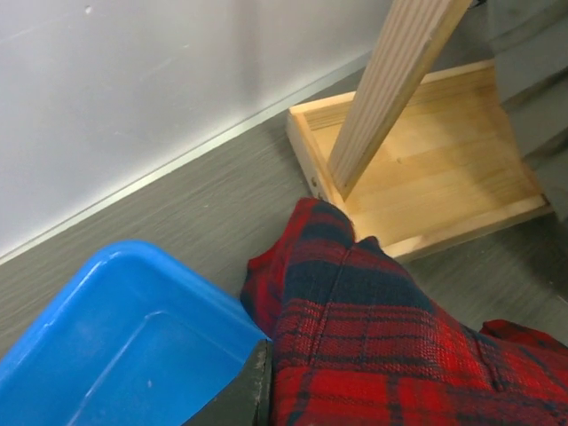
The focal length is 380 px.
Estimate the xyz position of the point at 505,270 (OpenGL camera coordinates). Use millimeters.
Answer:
(270, -70, -466)

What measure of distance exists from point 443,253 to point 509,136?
191 millimetres

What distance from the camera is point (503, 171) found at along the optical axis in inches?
19.53

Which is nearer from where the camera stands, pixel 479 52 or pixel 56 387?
pixel 56 387

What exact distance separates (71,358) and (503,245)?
486 mm

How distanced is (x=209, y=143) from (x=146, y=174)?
86mm

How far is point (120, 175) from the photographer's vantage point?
1.518ft

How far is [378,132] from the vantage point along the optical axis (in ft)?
1.02

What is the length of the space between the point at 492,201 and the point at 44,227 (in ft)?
1.78

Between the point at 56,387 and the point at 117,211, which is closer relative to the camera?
the point at 56,387

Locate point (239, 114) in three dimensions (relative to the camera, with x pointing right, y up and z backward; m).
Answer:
(-0.058, 0.127, -0.498)

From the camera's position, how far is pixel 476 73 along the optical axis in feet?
1.66

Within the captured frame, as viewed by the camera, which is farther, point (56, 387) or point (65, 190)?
point (65, 190)

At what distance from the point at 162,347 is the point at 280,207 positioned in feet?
0.67

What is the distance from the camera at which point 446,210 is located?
1.558 ft

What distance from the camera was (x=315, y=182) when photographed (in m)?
0.45

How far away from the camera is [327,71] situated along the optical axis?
54.8 centimetres

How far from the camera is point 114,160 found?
46.3cm

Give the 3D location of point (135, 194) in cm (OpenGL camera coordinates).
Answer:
(-17.8, 2.2, -45.7)

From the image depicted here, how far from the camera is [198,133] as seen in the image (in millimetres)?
484

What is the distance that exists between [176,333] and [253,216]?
0.16 m
